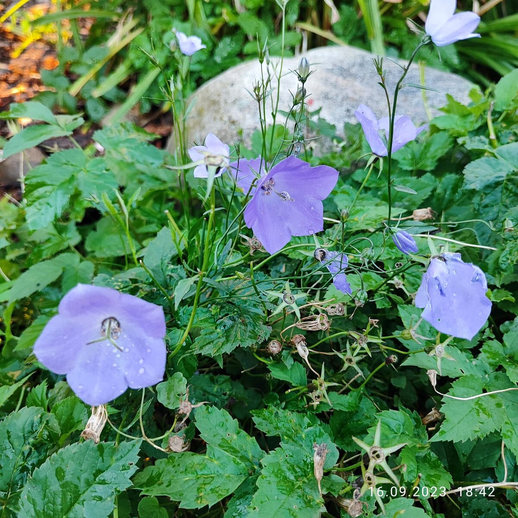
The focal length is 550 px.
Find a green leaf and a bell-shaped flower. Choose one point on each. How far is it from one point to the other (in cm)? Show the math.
Green leaf: at (206, 468), depth ~ 20.2 cm
Bell-shaped flower: at (104, 343), depth ~ 18.4 cm
Gap in the image plane ~ 5.9 cm
Depth gap = 20.2 - 18.4 = 1.8 cm
Straight-line distance = sqrt(gap in the image plane**2 + depth gap**2) = sqrt(5.9**2 + 1.8**2) = 6.2 cm
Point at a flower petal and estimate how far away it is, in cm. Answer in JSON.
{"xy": [98, 374], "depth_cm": 18.0}
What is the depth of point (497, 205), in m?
0.261
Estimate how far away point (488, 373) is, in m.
0.223
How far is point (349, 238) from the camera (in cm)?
26.7
